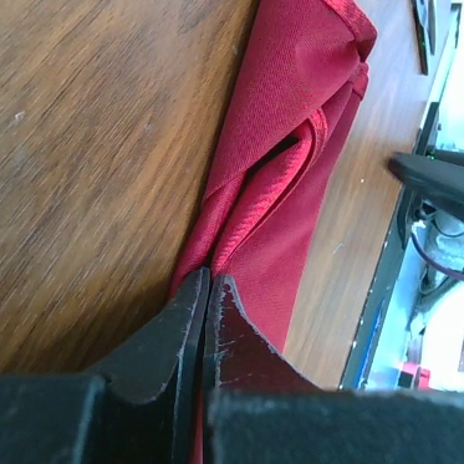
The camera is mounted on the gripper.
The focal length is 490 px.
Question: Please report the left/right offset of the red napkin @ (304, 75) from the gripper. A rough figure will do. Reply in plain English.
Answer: It comes to 3 centimeters to the right.

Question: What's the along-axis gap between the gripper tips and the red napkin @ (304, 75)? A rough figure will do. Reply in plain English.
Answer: Around 5 centimeters forward.

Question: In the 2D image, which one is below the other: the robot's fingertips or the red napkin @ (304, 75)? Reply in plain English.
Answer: In the 2D image, the robot's fingertips are below the red napkin @ (304, 75).

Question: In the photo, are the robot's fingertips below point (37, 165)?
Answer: Yes.

